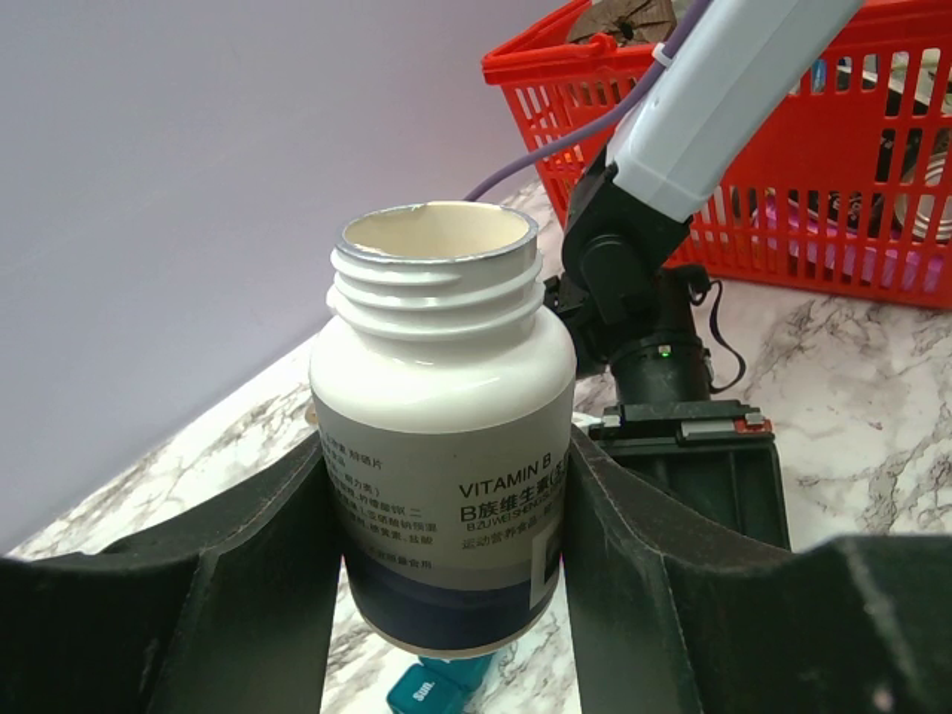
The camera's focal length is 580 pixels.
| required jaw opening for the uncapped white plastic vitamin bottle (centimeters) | 4.4 |
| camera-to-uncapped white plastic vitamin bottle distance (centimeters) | 9.0 |
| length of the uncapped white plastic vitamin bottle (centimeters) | 9.1 |
